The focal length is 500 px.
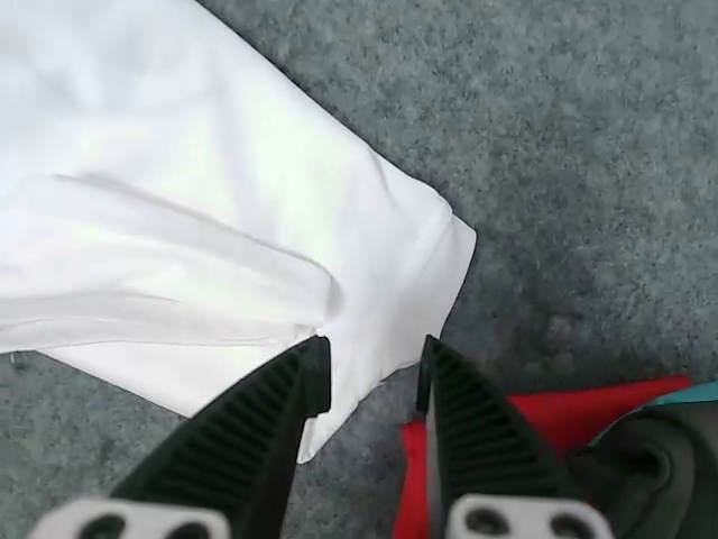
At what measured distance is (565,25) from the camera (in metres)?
0.234

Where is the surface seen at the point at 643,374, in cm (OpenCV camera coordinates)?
(13.3, 5.1, 24.8)

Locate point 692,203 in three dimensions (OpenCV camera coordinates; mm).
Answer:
(161, -33, 253)

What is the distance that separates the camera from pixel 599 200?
24.0cm

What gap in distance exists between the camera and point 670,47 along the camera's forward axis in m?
0.248

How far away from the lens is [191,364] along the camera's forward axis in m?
0.199

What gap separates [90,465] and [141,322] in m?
0.057

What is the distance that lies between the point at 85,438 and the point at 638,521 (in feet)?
0.623

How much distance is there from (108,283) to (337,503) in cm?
12.8

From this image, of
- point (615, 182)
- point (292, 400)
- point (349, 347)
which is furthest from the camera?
point (615, 182)

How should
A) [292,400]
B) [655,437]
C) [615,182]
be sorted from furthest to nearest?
[615,182] → [655,437] → [292,400]

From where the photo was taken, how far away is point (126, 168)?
0.191 meters

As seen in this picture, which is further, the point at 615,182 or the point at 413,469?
the point at 615,182

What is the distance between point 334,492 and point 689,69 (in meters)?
0.262

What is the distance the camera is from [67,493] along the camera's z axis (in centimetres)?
19.0

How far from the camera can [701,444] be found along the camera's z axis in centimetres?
15.0

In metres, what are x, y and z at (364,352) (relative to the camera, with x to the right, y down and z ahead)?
(-0.002, 0.035, 0.215)

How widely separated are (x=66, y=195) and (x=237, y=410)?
13.4cm

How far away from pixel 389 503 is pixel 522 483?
0.502ft

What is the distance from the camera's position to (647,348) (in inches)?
9.78

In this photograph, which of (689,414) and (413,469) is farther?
(413,469)

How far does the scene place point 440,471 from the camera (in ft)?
0.286

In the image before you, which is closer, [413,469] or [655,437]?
[655,437]
